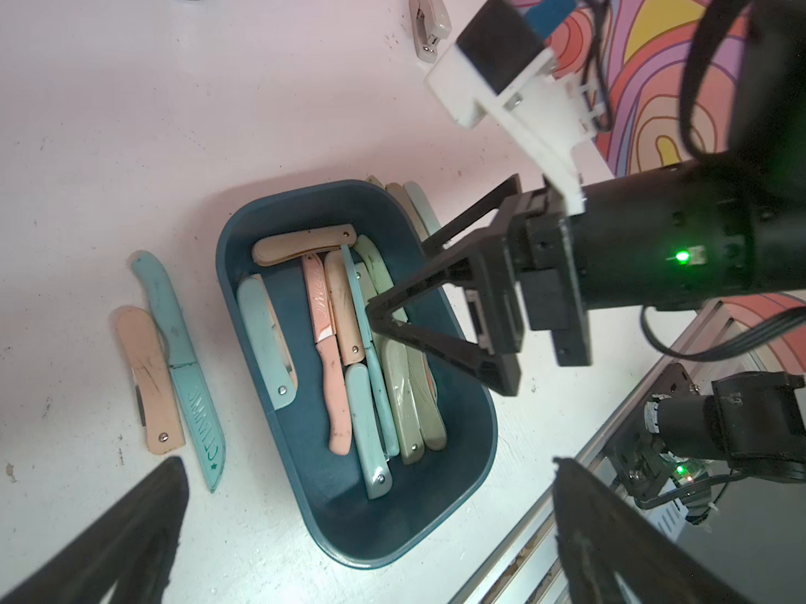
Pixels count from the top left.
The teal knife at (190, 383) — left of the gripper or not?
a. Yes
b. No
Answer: a
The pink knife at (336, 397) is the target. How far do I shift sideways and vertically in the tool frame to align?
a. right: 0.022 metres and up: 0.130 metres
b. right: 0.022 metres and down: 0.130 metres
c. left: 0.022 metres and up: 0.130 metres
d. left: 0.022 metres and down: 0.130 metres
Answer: d
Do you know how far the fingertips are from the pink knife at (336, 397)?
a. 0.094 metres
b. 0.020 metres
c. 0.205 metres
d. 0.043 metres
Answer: c
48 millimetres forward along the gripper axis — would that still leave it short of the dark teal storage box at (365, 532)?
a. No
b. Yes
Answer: b
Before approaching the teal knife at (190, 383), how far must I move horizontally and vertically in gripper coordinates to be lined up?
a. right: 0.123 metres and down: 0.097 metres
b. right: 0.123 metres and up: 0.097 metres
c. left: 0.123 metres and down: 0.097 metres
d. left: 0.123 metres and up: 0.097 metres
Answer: c
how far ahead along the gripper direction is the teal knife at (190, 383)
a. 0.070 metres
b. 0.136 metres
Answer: b
